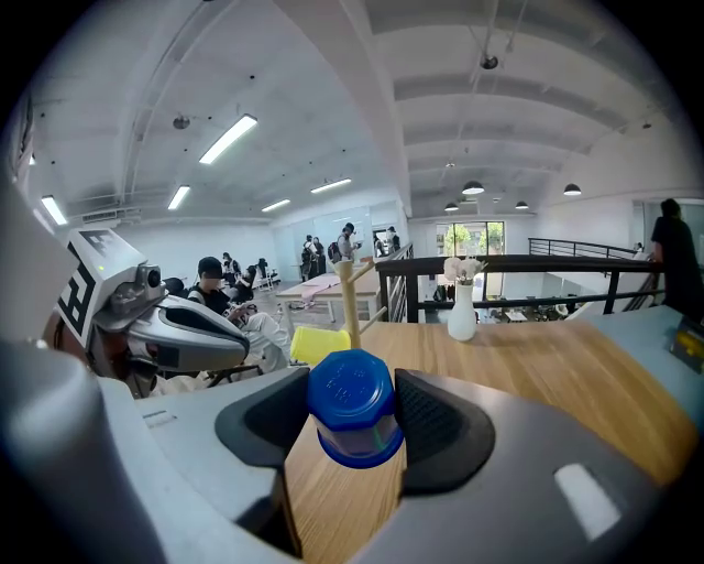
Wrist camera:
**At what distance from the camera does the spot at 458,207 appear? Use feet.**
about 17.6 feet

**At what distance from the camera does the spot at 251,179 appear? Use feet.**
about 13.3 feet

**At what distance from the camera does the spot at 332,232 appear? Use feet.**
about 18.1 feet

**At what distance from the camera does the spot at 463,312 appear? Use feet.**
about 1.6 feet

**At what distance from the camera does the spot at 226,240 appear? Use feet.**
about 15.8 feet

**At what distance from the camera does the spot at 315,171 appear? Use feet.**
about 14.5 feet

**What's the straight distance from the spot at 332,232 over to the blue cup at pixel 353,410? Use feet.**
about 19.0 feet

